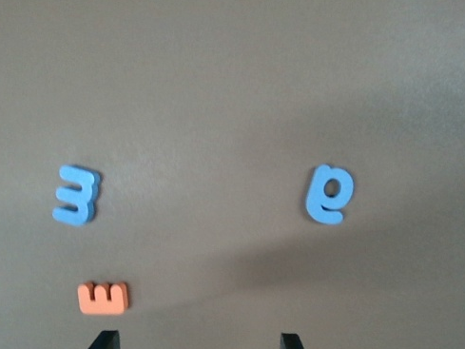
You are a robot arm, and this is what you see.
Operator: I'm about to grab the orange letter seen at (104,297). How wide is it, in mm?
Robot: Approx. 22 mm.
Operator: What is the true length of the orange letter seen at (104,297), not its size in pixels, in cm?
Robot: Approx. 3.5 cm.
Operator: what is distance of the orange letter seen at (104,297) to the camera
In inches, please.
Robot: Approx. 9.6 in.
